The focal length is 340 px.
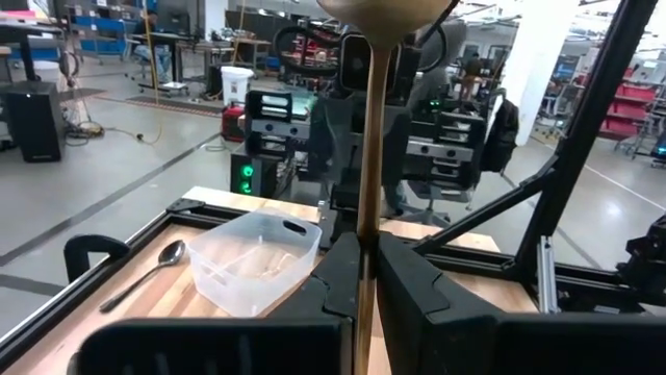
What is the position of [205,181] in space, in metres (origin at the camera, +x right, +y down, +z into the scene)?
(-1.147, -0.075, 2.980)

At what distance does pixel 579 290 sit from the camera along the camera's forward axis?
0.664 metres

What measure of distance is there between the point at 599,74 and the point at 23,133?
3.772m

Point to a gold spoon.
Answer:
(370, 124)

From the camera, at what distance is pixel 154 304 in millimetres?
498

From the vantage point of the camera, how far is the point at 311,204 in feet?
8.314

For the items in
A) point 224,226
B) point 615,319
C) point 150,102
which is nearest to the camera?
point 615,319

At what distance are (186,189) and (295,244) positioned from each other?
2.456m

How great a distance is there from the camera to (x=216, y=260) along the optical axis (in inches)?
23.87

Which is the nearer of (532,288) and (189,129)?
(532,288)

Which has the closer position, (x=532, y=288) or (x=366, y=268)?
(x=366, y=268)

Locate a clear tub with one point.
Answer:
(253, 258)

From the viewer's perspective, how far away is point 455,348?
0.048 meters

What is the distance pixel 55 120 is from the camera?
2878 millimetres

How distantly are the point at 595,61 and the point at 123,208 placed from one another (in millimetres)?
2717

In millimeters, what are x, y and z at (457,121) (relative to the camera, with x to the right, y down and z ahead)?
(95, -54, 263)

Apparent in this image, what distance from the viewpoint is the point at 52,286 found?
1646 millimetres

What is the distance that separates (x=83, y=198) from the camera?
8.091ft

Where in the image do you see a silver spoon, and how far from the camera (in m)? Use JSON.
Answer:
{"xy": [173, 253], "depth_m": 0.600}

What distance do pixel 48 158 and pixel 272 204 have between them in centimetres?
315.7
